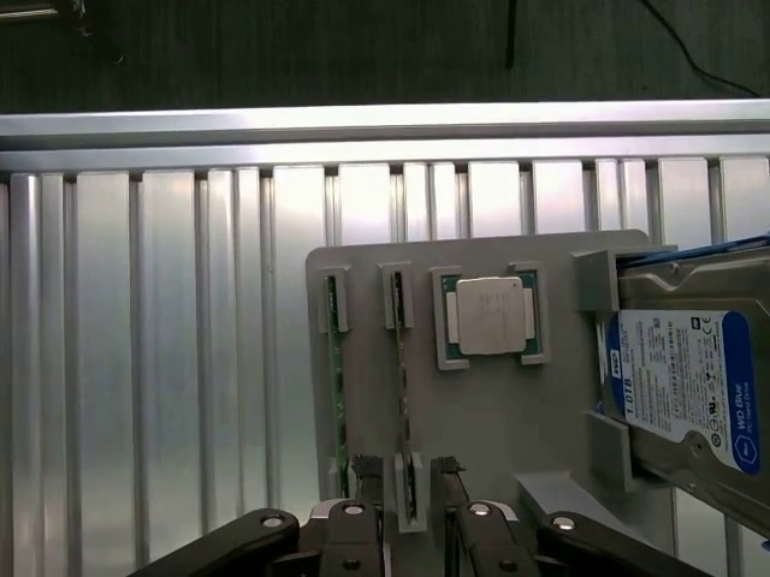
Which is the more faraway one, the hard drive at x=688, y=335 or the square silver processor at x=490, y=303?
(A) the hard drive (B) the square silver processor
B
